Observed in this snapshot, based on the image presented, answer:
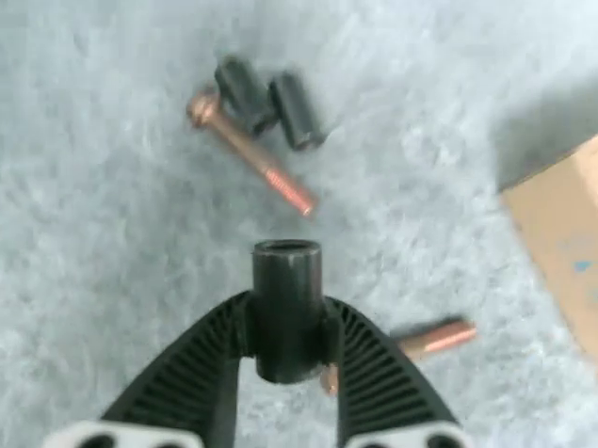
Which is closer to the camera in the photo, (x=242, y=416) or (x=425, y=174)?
(x=242, y=416)

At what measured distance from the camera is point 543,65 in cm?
25.2

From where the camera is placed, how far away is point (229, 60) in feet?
0.671

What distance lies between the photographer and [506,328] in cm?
20.3

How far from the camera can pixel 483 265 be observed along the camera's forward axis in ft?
0.687

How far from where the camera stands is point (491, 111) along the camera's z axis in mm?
236

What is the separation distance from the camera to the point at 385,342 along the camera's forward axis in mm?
103

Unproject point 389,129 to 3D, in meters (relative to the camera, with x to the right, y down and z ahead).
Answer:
(0.047, -0.049, 0.220)

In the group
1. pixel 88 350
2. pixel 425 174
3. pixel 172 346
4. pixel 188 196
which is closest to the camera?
pixel 172 346

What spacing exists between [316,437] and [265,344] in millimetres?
83

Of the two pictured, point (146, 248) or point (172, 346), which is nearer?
point (172, 346)

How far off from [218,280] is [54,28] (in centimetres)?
14.2

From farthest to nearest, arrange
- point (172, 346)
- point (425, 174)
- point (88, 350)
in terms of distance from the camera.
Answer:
point (425, 174) → point (88, 350) → point (172, 346)

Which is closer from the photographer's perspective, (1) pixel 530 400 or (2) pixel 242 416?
(2) pixel 242 416

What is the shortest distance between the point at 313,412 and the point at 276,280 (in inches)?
3.65

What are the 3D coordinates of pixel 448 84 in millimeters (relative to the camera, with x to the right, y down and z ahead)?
(83, -78, 235)

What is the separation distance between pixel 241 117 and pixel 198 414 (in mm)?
150

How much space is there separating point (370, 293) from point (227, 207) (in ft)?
0.252

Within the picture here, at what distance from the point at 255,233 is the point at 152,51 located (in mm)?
103

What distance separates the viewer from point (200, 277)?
185 millimetres

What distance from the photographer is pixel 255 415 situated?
0.173 meters

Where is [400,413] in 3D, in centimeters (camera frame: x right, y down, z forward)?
(2.0, 3.7, 8.2)

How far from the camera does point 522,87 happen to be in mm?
245
